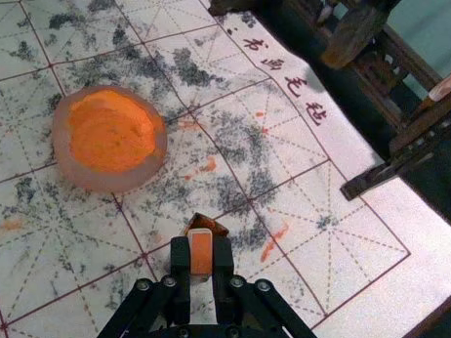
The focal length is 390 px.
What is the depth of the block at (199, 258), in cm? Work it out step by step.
True span ≈ 1.8 cm
Opposite edges: (199, 229), (199, 277)
Apparent span = 277 - 229 = 48 px
Depth = focal length × true span / apparent span = 390 × 1.8 / 48 = 14.6 cm
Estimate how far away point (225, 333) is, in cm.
10.1
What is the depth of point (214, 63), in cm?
40.6
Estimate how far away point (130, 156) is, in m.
0.309
